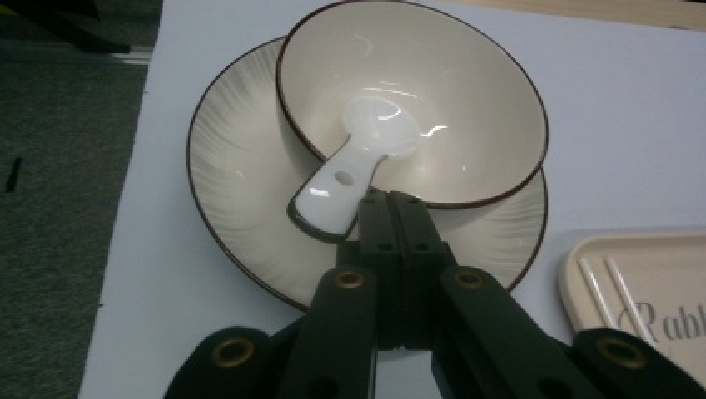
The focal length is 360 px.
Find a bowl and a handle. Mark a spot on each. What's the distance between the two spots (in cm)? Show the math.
Bowl: pixel (390, 50), depth ≈ 18.5 cm
Handle: pixel (322, 210), depth ≈ 10.3 cm
Offset across the image ≈ 8.4 cm
Depth offset = 18.5 − 10.3 = 8.2 cm
Straight-line distance = √(offset across the image² + depth offset²) = √(8.4² + 8.2²) = 11.7 cm
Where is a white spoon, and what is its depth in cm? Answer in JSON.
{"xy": [383, 130], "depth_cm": 17.9}
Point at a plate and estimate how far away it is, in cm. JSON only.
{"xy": [250, 162], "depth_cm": 19.6}
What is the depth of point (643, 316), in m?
0.196
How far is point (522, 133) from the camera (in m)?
0.161
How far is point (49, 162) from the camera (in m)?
0.886
